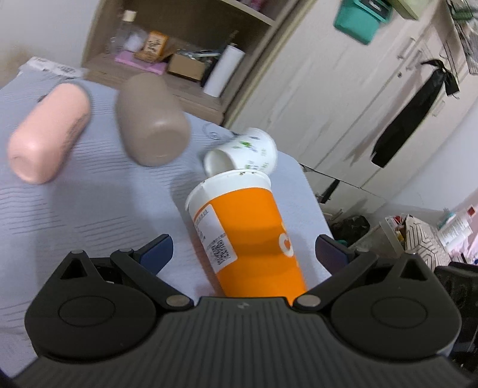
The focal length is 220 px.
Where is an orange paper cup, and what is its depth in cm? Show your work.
Pixel: (233, 209)
Edges: (207, 255), (284, 228)
Apparent size = √((284 − 207)² + (255 − 228)²) = 82 px
True size ≈ 6.6 cm
Depth = focal length × true size ÷ apparent size = 220 × 6.6 ÷ 82 = 17.7 cm
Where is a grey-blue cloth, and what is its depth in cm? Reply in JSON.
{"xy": [105, 203], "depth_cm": 17.9}
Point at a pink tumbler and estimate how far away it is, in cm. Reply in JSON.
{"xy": [62, 104], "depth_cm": 14.8}
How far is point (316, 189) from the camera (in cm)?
94.1
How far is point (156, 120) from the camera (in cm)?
19.8
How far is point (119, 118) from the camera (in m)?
0.228
